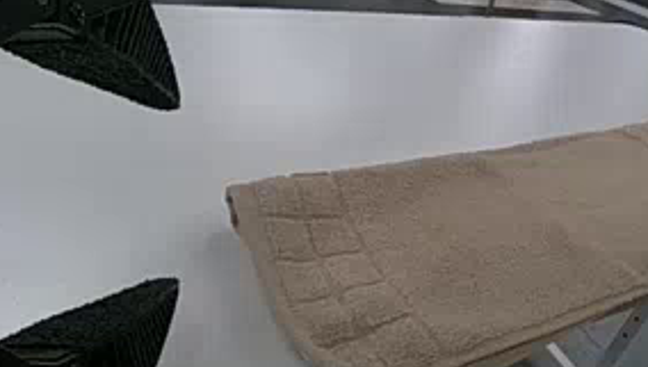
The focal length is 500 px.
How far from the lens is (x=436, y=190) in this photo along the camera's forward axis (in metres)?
0.36

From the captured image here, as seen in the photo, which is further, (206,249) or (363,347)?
(206,249)

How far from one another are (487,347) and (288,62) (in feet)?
1.31

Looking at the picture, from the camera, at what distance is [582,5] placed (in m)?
5.43

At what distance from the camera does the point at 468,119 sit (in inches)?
19.18

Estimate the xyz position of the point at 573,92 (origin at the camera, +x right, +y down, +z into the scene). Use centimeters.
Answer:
(31.2, -11.4, 59.6)

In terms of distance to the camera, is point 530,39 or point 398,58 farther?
point 530,39

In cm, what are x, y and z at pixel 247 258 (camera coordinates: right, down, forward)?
(-4.3, 4.3, 28.5)

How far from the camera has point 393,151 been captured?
41.3 centimetres

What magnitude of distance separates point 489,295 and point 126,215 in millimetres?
221

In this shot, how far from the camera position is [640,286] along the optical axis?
11.90 inches

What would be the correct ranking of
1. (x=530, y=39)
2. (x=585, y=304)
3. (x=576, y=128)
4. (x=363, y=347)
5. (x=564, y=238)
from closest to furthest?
(x=363, y=347) → (x=585, y=304) → (x=564, y=238) → (x=576, y=128) → (x=530, y=39)

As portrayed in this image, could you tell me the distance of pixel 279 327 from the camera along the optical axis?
0.811 ft

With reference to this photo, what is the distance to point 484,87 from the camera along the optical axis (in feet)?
1.87

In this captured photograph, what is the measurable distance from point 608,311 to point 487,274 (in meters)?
0.08

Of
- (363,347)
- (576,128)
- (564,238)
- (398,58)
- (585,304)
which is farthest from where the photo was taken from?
(398,58)

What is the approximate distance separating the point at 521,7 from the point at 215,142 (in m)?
5.23

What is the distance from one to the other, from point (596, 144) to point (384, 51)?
288 millimetres

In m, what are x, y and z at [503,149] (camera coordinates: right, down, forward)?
(0.159, -0.030, 0.428)

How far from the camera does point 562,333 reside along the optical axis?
26.8cm

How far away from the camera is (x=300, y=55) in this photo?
579 millimetres

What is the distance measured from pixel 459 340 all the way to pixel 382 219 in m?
0.10

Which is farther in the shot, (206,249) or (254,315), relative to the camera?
(206,249)
